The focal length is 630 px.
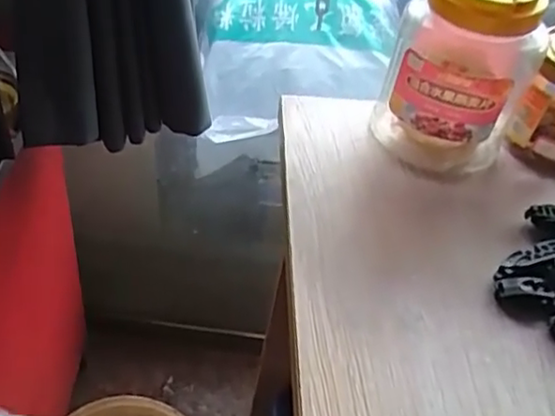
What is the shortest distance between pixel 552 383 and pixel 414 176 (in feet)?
0.669

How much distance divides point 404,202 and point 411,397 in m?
0.186

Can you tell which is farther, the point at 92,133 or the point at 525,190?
the point at 92,133

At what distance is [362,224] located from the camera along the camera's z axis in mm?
548

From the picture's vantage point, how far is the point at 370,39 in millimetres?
1231

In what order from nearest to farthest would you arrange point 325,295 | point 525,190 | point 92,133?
1. point 325,295
2. point 525,190
3. point 92,133

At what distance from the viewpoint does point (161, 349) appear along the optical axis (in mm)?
1254

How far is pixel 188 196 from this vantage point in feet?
4.012

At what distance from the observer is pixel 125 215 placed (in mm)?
1177

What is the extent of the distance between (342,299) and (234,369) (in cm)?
81.5

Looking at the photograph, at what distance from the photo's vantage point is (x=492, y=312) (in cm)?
50.1

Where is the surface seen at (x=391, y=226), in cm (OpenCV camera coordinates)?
(9.4, 1.5, 55.1)

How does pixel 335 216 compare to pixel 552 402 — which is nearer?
pixel 552 402

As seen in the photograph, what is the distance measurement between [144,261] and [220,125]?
327mm

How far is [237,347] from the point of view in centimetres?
125.6

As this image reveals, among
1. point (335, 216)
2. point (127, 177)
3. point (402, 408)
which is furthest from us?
point (127, 177)

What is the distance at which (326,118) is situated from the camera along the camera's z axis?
64.8 centimetres

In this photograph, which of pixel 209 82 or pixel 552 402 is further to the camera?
pixel 209 82

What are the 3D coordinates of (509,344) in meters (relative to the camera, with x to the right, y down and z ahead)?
(0.163, 0.096, 0.482)

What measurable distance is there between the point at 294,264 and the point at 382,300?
0.071m

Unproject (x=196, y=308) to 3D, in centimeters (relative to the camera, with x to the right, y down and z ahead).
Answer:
(-16.3, 19.9, 125.0)

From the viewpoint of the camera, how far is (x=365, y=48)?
4.031 ft

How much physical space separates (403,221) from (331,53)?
0.657m
